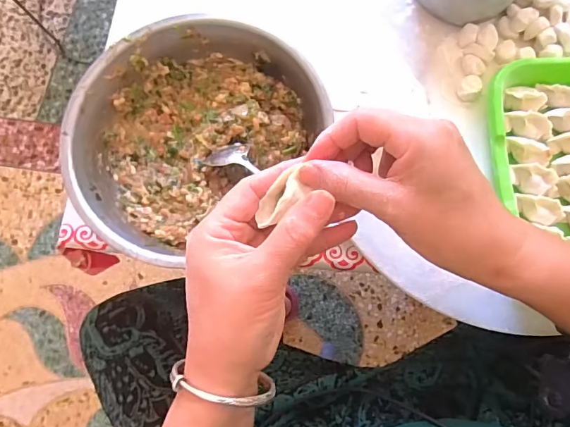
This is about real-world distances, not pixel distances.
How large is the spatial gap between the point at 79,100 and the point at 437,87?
0.36m

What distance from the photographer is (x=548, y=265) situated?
0.22 meters

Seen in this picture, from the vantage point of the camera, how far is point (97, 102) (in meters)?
0.43

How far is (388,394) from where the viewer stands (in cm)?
49.1

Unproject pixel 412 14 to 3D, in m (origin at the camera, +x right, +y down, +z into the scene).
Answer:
(0.149, -0.232, 0.458)

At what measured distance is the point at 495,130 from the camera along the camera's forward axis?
1.290 feet

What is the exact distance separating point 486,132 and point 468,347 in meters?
0.27

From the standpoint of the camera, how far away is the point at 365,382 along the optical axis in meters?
0.50

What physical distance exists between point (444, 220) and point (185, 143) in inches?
12.53

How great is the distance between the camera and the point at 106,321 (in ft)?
1.83

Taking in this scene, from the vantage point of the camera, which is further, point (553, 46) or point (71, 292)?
point (71, 292)

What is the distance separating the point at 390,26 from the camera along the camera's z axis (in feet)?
1.51

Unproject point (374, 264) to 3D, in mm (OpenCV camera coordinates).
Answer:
(92, 50, 413)

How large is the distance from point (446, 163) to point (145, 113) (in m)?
0.35

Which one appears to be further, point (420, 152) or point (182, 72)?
point (182, 72)

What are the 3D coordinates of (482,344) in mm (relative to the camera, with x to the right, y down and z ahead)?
(245, 159, 499)

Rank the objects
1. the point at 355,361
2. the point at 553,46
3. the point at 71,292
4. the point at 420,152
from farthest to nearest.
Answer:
the point at 71,292, the point at 355,361, the point at 553,46, the point at 420,152

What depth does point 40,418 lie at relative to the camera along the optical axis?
1.03m

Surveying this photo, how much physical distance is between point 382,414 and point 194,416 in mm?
313

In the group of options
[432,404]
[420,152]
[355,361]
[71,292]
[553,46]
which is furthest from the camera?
[71,292]

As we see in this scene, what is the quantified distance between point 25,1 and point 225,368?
1.43m

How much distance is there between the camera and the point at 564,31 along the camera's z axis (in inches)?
15.97

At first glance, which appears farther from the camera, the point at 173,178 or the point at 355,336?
the point at 355,336
